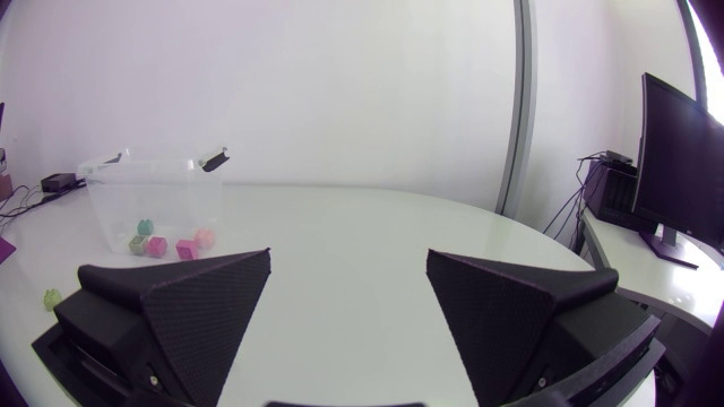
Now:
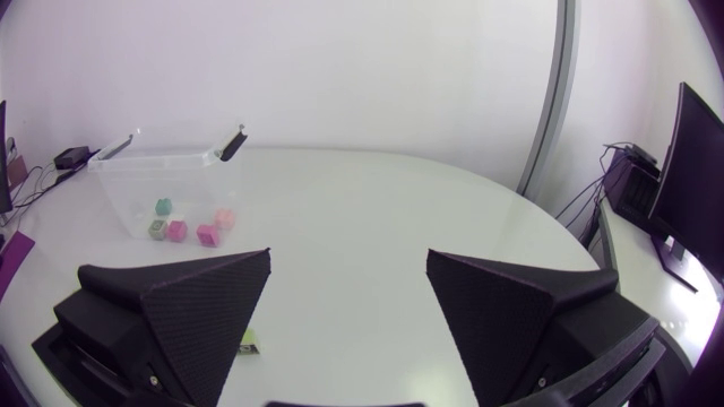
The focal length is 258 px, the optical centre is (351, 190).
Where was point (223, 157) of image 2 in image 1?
[206, 168]
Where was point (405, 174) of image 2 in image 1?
[382, 203]
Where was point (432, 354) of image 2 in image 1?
[424, 356]
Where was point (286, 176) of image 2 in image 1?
[266, 207]
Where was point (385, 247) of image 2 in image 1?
[364, 262]
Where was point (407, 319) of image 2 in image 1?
[393, 324]
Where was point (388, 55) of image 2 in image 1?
[361, 92]
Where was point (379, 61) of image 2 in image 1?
[353, 98]
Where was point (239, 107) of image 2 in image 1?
[221, 144]
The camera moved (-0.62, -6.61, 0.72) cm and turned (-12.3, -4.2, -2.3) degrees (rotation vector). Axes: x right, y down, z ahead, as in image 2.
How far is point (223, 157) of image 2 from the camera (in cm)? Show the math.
In image 1: (206, 168)
Lens distortion: too large to triangulate
Depth by eye ≈ 32.4 cm
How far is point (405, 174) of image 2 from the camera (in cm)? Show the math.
In image 1: (382, 203)
Lens distortion: small
With the camera's turn undone = (382, 203) rotated by (12.3, 4.2, 2.3) degrees = (403, 149)
Parallax in y = 149 − 174 = -25 px
Pixels from centre = 149 − 190 = -41 px
Depth = (focal length × move down − pixels from centre × move ahead) / parallax = (258 × (-6.61) − (-41) × 0.72) / (-25) = (-1705.38 − (-29.52)) / (-25) = -1675.86 / (-25) = 67.0 cm
